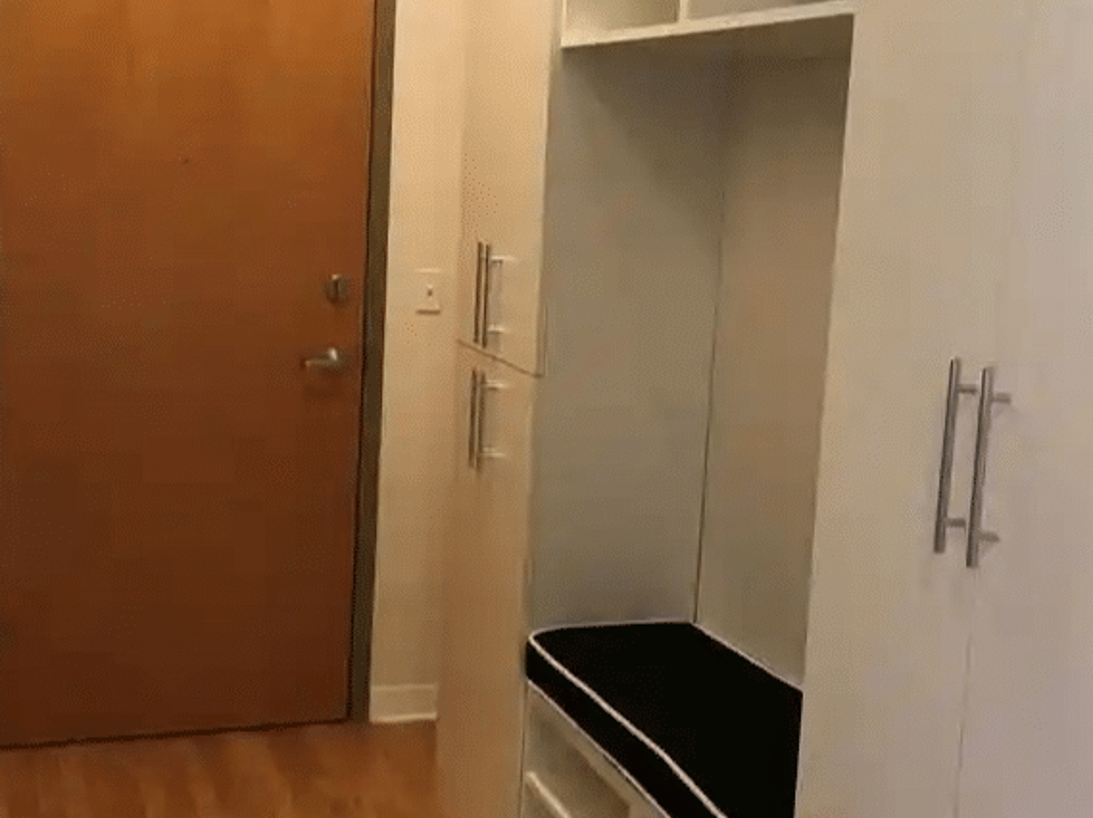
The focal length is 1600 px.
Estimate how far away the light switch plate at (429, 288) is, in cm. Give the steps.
Opposite edges: (428, 268), (428, 315)
Physical size: about 12.5 cm
Apparent size = 315 - 268 = 47 px
Depth = focal length * physical size / apparent size = 1600 * 12.5 / 47 = 425.5 cm
